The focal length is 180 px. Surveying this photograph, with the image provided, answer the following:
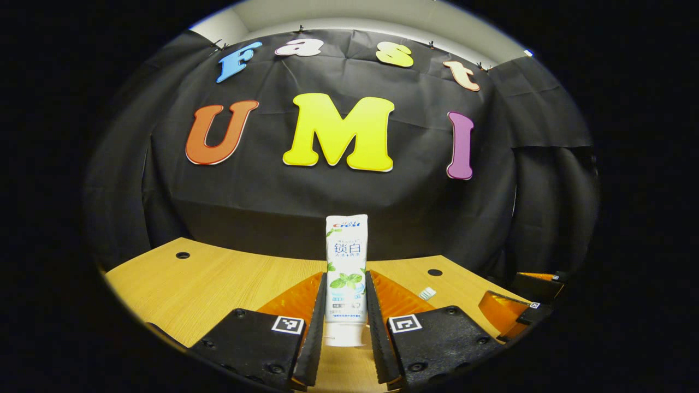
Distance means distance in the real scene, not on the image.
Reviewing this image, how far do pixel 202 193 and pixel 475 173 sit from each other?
994mm

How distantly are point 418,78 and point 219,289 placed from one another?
3.410 ft

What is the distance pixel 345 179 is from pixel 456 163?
1.345 feet

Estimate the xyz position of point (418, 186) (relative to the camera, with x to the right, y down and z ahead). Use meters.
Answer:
(0.235, -0.045, 0.540)

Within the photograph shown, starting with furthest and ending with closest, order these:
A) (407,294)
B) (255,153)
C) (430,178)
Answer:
(430,178), (255,153), (407,294)

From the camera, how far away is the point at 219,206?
0.446 m

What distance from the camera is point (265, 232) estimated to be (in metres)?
0.489

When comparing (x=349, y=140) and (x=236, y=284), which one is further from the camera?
(x=349, y=140)

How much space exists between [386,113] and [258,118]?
43.2cm

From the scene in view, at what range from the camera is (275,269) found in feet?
1.404

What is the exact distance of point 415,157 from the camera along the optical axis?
0.531 meters

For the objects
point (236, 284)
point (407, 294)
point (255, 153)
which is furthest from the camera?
point (255, 153)

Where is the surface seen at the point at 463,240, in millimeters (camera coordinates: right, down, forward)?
(448, 180, 545)

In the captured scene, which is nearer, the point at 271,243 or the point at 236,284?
the point at 236,284

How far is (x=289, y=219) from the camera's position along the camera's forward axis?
0.495 metres

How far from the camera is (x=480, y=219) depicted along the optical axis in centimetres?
53.2

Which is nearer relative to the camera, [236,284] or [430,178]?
[236,284]

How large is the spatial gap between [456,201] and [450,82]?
2.080 feet

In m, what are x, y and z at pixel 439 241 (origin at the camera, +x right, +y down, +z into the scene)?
(0.348, 0.180, 0.569)

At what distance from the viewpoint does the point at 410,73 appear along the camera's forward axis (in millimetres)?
526

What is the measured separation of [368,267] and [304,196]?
1.035 ft

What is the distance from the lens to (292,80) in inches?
18.80

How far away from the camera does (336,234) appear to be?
13.5cm
